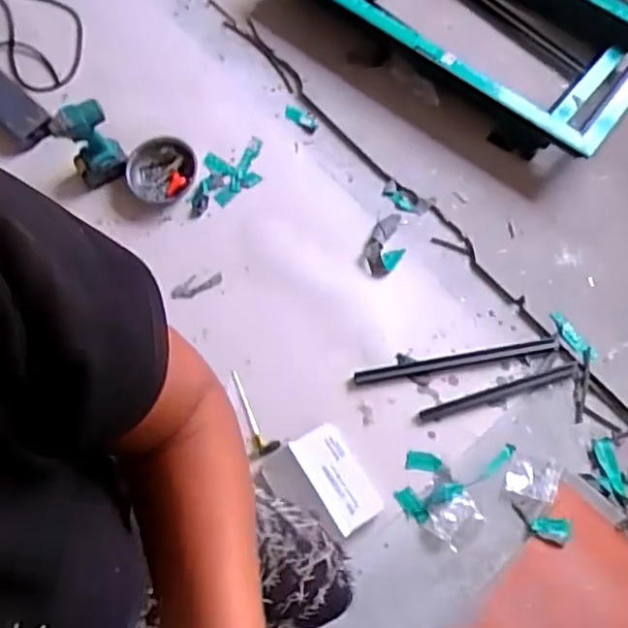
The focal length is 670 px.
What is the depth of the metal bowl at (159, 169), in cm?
170.4
